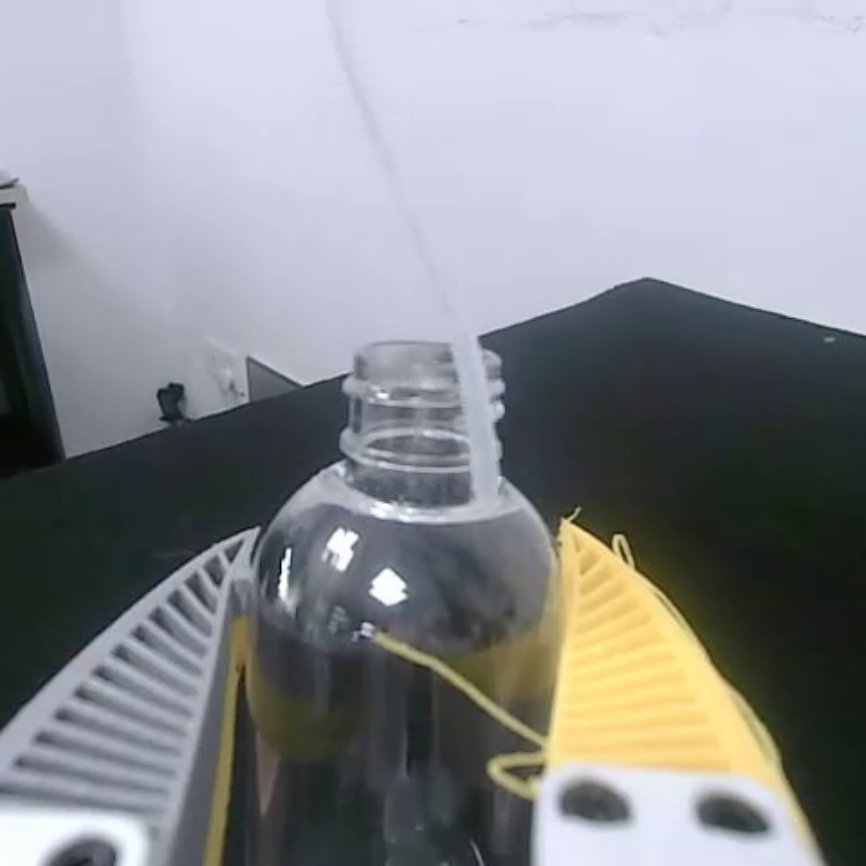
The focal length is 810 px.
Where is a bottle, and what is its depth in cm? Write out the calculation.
Position in the image: (372, 753)
Edge pixels: (253, 604), (560, 604)
Size in the image = 560 - 253 = 307 px
True size ≈ 4.1 cm
Distance from the camera = focal length * true size / size in the image = 810 * 4.1 / 307 = 10.8 cm
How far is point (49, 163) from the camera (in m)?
1.465
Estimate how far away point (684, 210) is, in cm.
69.0
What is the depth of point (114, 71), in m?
1.407
